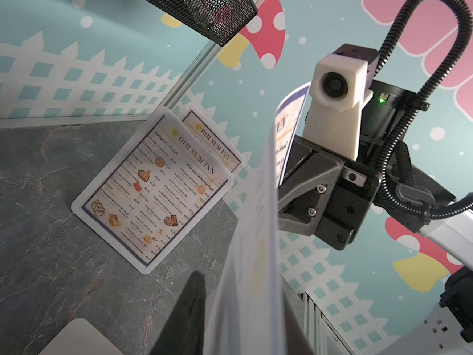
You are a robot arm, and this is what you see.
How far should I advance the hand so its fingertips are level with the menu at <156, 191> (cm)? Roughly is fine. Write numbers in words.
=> twenty-six centimetres
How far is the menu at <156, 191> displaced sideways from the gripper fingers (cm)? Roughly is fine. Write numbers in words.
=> left by twelve centimetres
